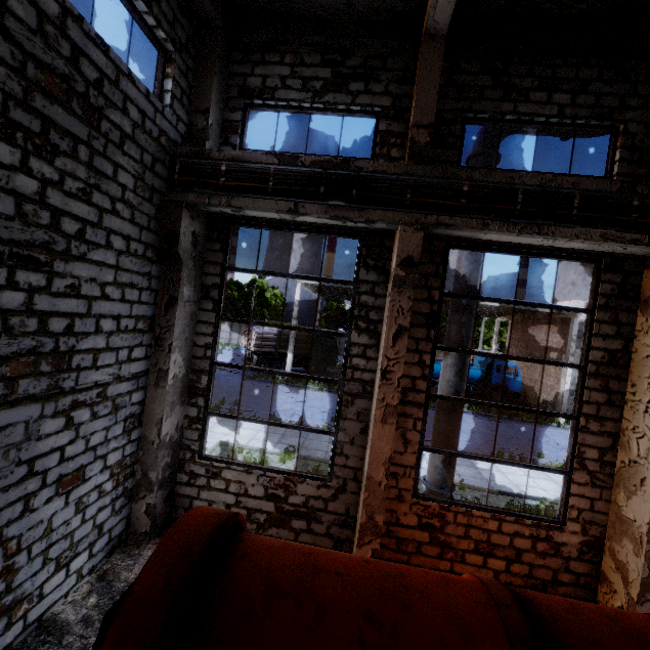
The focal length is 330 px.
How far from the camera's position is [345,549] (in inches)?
262

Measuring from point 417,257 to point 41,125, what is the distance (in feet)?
17.1

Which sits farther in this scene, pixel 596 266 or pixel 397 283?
pixel 596 266

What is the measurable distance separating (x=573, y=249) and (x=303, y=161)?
209 inches

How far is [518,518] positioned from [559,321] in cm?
2501

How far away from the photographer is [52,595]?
15.5 ft

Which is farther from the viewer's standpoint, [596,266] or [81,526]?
[596,266]

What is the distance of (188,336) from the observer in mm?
6763

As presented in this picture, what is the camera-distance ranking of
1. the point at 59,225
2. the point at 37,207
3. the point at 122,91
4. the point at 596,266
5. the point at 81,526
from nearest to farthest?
the point at 37,207
the point at 59,225
the point at 122,91
the point at 81,526
the point at 596,266

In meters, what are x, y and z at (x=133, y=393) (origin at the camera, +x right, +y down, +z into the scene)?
(-3.44, 1.24, 5.89)

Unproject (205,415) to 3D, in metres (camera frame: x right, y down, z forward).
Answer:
(-2.56, 1.93, 7.01)

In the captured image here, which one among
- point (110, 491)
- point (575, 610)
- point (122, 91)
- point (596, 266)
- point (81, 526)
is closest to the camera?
point (575, 610)

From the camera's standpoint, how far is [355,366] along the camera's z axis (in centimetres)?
664

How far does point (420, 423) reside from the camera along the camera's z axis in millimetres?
6499

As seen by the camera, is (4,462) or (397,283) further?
(397,283)

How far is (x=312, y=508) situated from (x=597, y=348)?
6.34 meters

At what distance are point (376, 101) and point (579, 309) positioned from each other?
5.68m

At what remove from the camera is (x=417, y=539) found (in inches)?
256

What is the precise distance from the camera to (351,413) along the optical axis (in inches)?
261

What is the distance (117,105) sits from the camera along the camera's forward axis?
15.4ft

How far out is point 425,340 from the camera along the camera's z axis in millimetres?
6489

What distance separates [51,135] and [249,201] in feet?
8.97

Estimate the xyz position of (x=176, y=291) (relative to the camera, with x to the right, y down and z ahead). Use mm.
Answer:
(-2805, -636, 6200)
